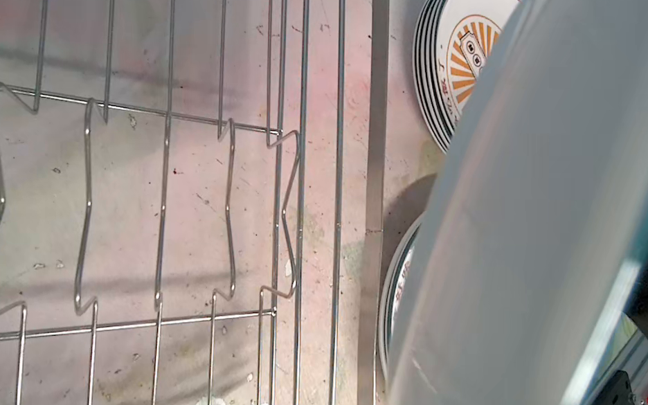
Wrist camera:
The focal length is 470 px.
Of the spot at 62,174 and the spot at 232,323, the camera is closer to the spot at 62,174.
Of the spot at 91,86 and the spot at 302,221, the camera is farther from the spot at 302,221.
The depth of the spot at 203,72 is three hundred fourteen millimetres.
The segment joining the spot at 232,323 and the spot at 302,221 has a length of seventy-eight millimetres.
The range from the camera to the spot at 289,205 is three hundred forty-three millimetres.
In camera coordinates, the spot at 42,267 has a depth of two hundred sixty-six millimetres.
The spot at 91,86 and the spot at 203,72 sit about sixty-five millimetres from each other.
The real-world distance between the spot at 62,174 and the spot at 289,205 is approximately one hundred thirty-eight millimetres.
